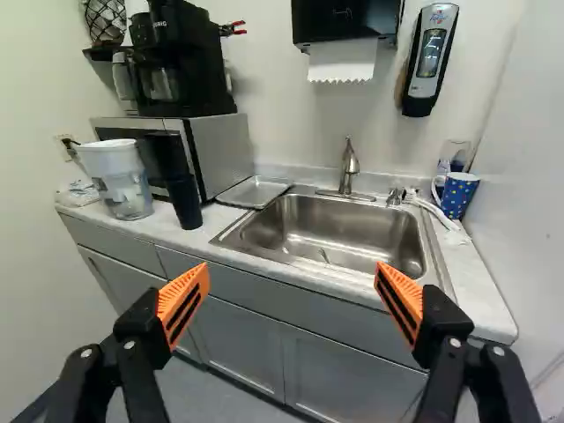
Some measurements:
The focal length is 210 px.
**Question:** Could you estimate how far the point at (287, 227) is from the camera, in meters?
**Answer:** 0.975 m

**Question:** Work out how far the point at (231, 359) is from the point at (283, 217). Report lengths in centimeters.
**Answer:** 66.0 cm

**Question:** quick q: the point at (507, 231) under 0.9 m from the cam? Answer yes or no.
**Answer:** yes

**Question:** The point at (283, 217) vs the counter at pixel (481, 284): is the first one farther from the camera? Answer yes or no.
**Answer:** yes

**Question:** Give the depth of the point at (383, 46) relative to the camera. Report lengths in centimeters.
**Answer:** 66.6 cm

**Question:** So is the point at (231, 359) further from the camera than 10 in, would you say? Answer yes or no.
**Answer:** yes

